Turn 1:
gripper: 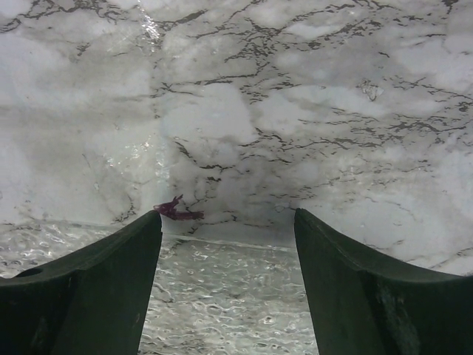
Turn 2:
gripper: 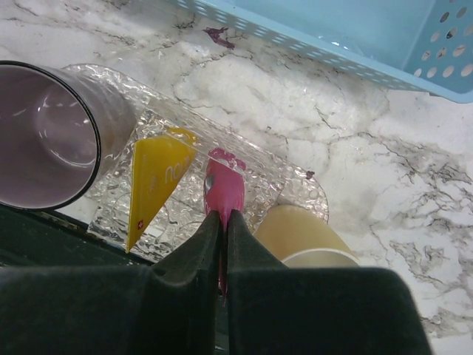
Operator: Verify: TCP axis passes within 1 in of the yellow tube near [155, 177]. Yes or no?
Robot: No
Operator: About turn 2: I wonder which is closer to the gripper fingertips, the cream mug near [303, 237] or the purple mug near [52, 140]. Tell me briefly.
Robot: The cream mug is nearest.
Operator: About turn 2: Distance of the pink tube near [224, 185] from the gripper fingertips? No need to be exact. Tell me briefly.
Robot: Around 1 in to the pink tube near [224, 185].
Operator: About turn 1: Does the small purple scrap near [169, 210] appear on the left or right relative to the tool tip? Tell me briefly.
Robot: Left, judging by the image.
